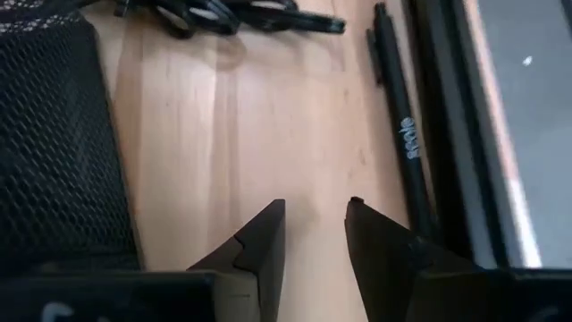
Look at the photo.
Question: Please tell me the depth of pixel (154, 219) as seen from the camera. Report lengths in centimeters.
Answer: 11.4 centimeters

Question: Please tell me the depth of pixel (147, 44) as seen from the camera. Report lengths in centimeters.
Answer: 13.3 centimeters

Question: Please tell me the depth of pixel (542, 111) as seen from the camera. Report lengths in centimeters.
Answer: 14.3 centimeters

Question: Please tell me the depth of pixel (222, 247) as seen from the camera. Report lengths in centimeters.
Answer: 6.8 centimeters

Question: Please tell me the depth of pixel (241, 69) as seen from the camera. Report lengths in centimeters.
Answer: 13.6 centimeters

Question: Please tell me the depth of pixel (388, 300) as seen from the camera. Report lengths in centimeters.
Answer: 7.0 centimeters

